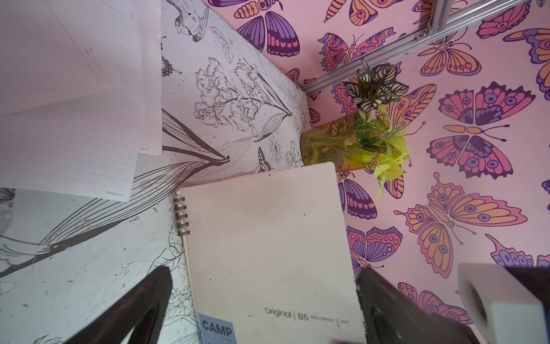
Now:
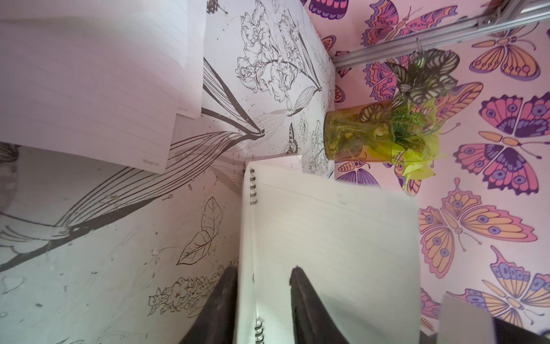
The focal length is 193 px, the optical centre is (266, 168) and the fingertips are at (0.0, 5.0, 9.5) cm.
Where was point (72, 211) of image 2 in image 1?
[53, 233]
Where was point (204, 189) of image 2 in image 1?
[169, 210]
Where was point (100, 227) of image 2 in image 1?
[75, 244]
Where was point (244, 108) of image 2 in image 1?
[205, 141]
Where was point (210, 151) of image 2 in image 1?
[174, 179]
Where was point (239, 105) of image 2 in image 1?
[200, 139]
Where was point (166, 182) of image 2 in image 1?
[132, 207]
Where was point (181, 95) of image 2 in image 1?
[142, 139]
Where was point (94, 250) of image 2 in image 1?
[70, 263]
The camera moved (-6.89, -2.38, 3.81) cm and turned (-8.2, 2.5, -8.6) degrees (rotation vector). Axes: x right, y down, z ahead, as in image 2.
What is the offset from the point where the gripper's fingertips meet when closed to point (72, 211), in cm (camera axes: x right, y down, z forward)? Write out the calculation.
Same point in image 1: (53, 233)
Lens distortion: small
With the camera's turn undone = (53, 233) rotated by (8.2, -2.5, 8.6) degrees = (34, 173)
Shift in x = 34 − 72 = -38 px
Pixels from centre = 34 − 266 = -232 px
Depth = (focal length × move right − pixels from centre × move ahead) ÷ shift = (193 × (-6.89) − (-232) × 3.81) ÷ (-38) = (-1329.77 − (-883.92)) ÷ (-38) = -445.85 ÷ (-38) = 11.7 cm
Right of the camera ≈ -11.8 cm
Down from the camera ≈ 2.4 cm
Offset = (right, down, depth) − fingertips = (-11.8, 2.4, 11.7) − (0.0, 5.0, 9.5) = (-11.8, -2.6, 2.2) cm
Between the fingers? no
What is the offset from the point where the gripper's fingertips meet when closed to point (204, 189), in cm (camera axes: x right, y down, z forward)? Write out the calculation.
Same point in image 1: (169, 210)
Lens distortion: small
With the camera's turn undone = (169, 210) rotated by (8.2, -2.5, 8.6) degrees = (157, 167)
Shift in x = 157 − 204 = -47 px
Pixels from centre = 157 − 266 = -109 px
Depth = (focal length × move right − pixels from centre × move ahead) ÷ shift = (193 × (-6.89) − (-109) × 3.81) ÷ (-47) = (-1329.77 − (-415.29)) ÷ (-47) = -914.48 ÷ (-47) = 19.5 cm
Right of the camera ≈ -6.3 cm
Down from the camera ≈ 1.9 cm
Offset = (right, down, depth) − fingertips = (-6.3, 1.9, 19.5) − (0.0, 5.0, 9.5) = (-6.3, -3.1, 10.0) cm
Between the fingers? no
